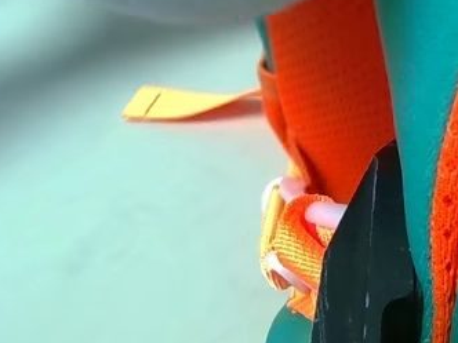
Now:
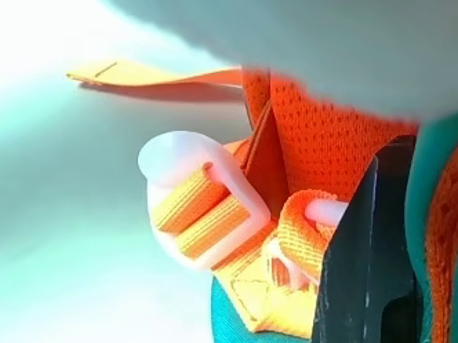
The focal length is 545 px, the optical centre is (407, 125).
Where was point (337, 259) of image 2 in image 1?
on the gripper
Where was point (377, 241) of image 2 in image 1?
on the gripper
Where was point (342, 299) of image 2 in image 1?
on the gripper
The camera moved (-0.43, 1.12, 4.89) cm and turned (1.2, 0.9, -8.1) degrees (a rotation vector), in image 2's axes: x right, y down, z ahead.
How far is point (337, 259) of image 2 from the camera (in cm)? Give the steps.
Same point in image 1: it moves with the camera, so can't triangulate
Depth by eye ≈ 8.7 cm
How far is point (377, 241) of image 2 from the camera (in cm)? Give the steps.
Same point in image 1: it moves with the camera, so can't triangulate
Depth by eye ≈ 8.8 cm
